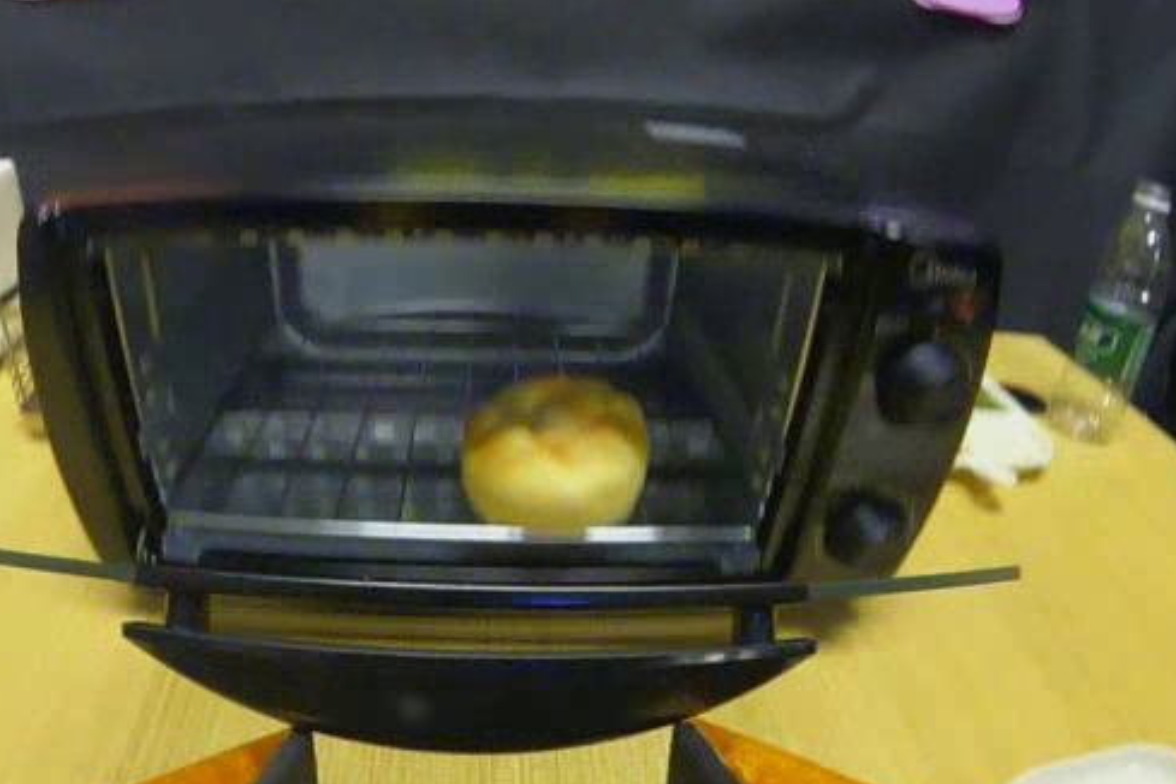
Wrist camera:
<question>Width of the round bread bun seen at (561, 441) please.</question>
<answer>Approx. 6.6 centimeters.</answer>
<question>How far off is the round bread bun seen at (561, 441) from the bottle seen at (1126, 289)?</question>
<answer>Approx. 41.3 centimeters.</answer>
